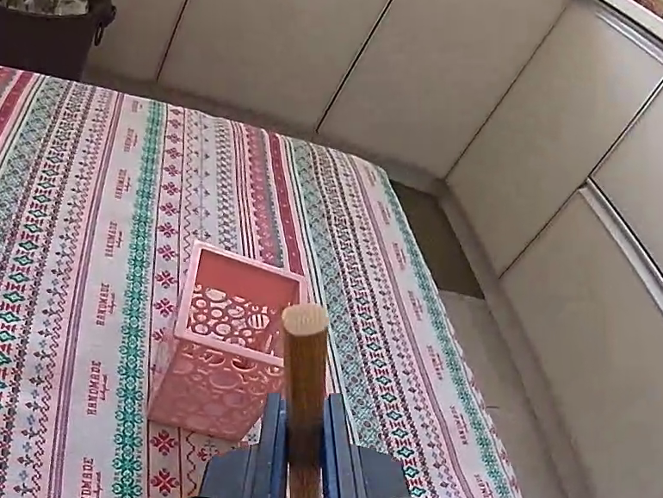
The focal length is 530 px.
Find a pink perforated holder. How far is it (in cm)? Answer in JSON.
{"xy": [219, 364], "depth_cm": 28.4}
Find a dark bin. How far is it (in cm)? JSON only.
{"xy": [9, 38], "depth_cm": 69.2}
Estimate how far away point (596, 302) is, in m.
0.90
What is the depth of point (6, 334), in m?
0.31
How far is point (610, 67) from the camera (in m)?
0.92
